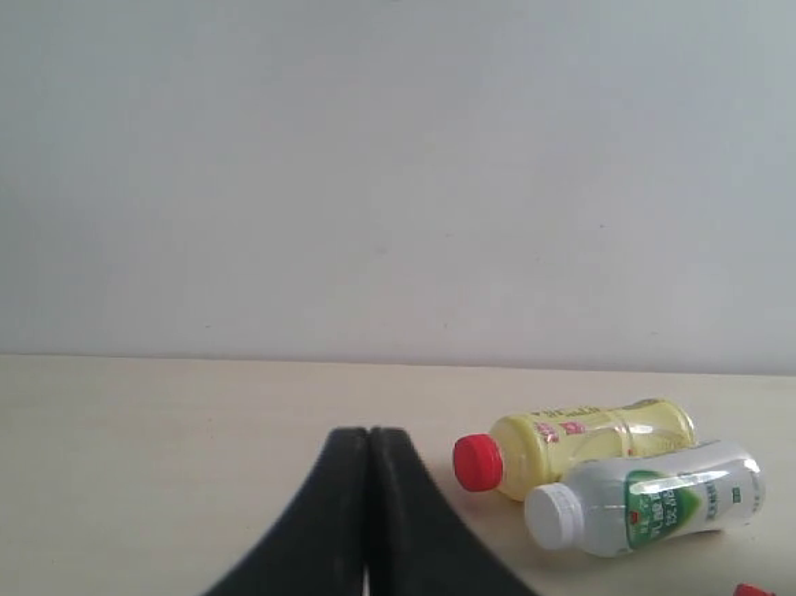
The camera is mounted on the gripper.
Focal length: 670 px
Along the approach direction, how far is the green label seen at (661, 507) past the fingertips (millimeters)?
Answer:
The green label seen at (661, 507) is 269 mm ahead.
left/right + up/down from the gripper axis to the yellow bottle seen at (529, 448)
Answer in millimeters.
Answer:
The sideways and vertical offset from the gripper's axis to the yellow bottle seen at (529, 448) is 116 mm right and 201 mm down.
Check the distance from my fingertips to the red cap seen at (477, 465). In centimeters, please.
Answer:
That's about 38.9 cm.
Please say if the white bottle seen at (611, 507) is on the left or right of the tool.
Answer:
The answer is right.
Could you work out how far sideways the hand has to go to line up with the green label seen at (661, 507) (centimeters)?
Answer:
Best guess: 19.1 cm right.
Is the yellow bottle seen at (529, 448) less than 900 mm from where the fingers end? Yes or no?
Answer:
yes
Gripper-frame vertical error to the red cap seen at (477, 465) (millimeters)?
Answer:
The TCP, moving up or down in gripper coordinates to center on the red cap seen at (477, 465), needs to go 214 mm down.
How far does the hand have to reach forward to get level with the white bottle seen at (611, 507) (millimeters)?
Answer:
About 260 mm, forward only.
